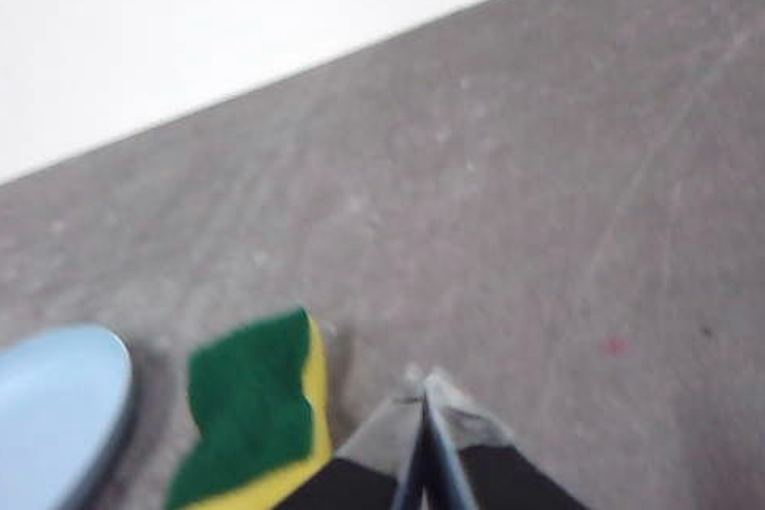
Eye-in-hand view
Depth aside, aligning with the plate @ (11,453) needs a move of 23.5 centimeters left and 18.1 centimeters down.
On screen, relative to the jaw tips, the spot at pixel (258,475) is lower.
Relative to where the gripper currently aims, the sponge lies 7.6 centimeters left and 10.7 centimeters down.
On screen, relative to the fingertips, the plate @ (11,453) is lower.
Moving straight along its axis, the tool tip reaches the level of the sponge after 14.9 centimeters.
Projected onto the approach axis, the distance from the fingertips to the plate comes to 22.5 centimeters.
